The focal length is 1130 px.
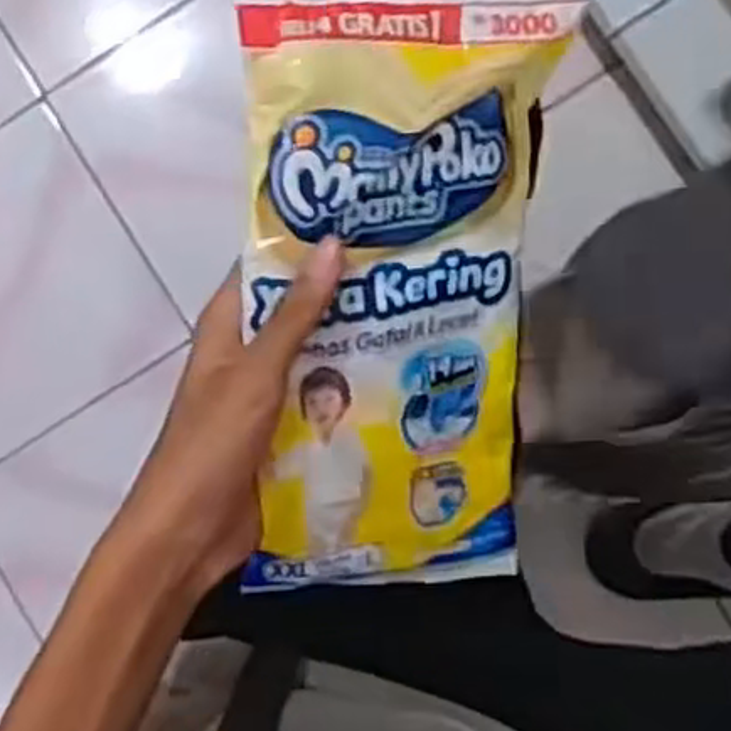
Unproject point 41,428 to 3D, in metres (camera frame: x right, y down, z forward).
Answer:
(-0.335, 0.065, 1.143)

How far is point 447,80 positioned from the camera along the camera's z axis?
17.68 inches

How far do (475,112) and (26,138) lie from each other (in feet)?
2.52

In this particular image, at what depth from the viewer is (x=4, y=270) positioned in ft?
3.73

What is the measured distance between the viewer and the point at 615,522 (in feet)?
3.40

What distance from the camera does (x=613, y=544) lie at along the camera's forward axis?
1.03m

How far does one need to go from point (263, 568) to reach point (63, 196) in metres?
0.72

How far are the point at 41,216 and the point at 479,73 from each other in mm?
781

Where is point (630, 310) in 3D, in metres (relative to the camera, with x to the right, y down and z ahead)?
(0.129, -0.027, 0.573)

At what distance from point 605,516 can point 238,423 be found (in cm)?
66.5

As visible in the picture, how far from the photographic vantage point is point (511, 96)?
488 mm

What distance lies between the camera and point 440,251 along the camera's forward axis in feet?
1.64

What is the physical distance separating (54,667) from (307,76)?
25.6 cm

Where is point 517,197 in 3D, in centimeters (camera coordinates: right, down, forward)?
(6.7, -7.5, 50.9)

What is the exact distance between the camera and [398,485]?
53.1 centimetres

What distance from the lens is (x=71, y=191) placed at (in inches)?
44.75

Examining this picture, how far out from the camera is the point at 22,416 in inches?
44.88

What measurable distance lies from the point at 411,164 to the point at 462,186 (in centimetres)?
2.9
